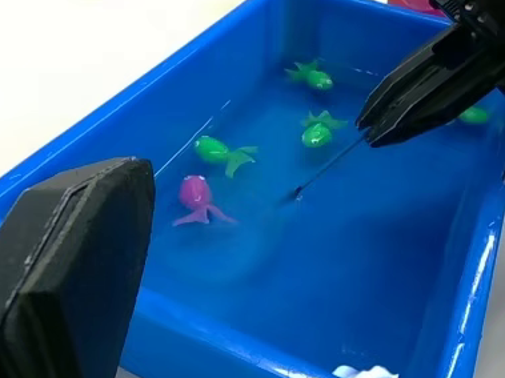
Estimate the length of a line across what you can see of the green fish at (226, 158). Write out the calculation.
Actual size ≈ 3.0 cm
Endpoints: (195, 151), (246, 163)
Size in pixels = √((246 - 195)² + (163 - 151)²) = 52 px
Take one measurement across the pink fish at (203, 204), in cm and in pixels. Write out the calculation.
Actual size ≈ 2.5 cm
Endpoints: (202, 176), (205, 223)
Size in pixels = √((205 - 202)² + (223 - 176)²) = 47 px
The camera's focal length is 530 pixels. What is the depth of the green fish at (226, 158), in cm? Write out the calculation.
Depth = focal length · actual size / size in pixels = 530 · 3.0 / 52 = 30.6 cm
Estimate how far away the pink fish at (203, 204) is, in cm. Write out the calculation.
Depth = focal length · actual size / size in pixels = 530 · 2.5 / 47 = 28.2 cm
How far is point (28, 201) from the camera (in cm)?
6.9
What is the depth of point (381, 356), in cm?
21.4
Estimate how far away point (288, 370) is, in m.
0.151
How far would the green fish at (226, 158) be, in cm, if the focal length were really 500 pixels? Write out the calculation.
Depth = focal length · actual size / size in pixels = 500 · 3.0 / 52 = 28.8 cm
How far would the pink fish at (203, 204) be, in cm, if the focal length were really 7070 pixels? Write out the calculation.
Depth = focal length · actual size / size in pixels = 7070 · 2.5 / 47 = 376.1 cm
